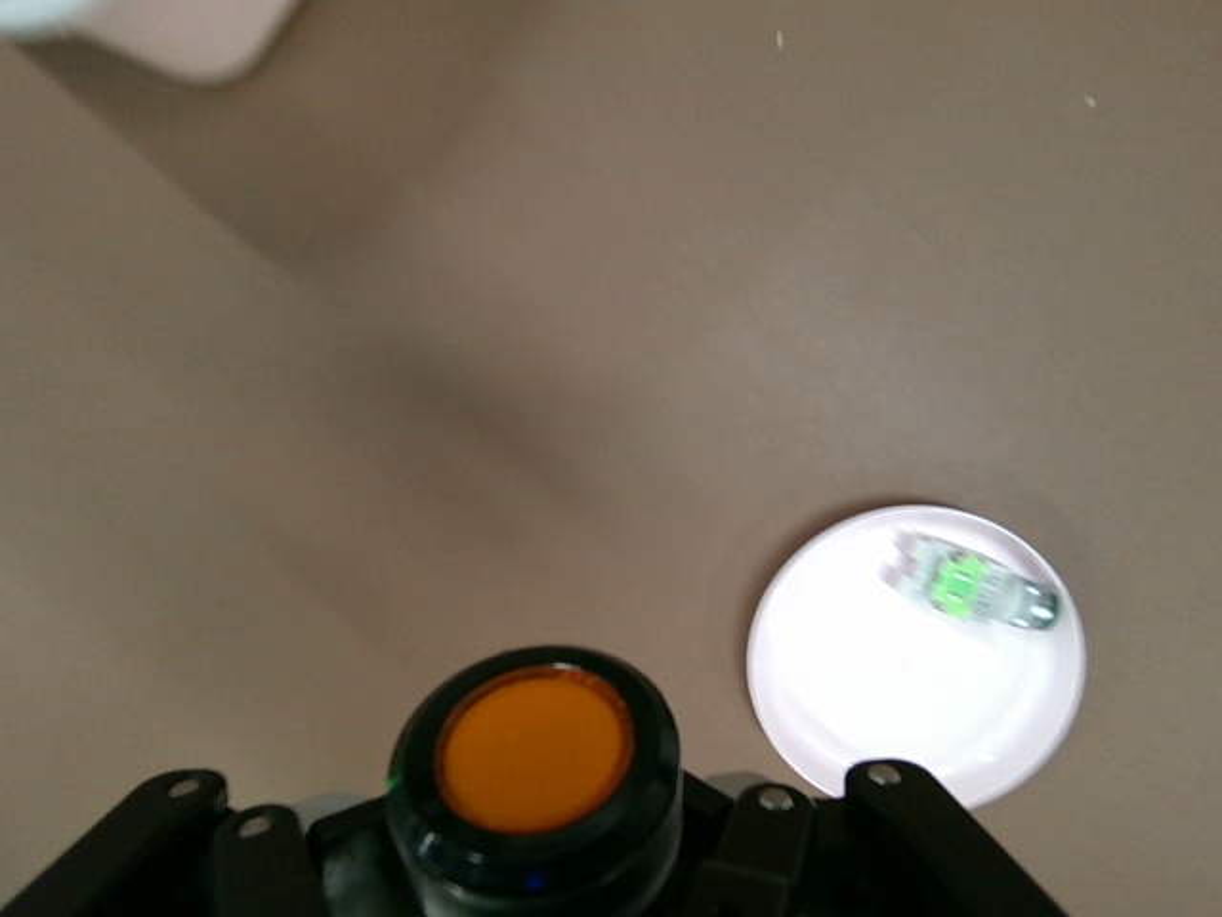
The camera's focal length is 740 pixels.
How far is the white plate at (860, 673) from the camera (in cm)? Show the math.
Actual size ≈ 18.5 cm
Opposite edges: (751, 639), (1084, 668)
Size in pixels = √((1084 − 751)² + (668 − 639)²) = 334 px
Distance from the camera = focal length × actual size / size in pixels = 740 × 18.5 / 334 = 41.0 cm
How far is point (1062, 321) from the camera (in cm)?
40.3
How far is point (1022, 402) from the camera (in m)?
0.41
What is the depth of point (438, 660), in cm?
45.7
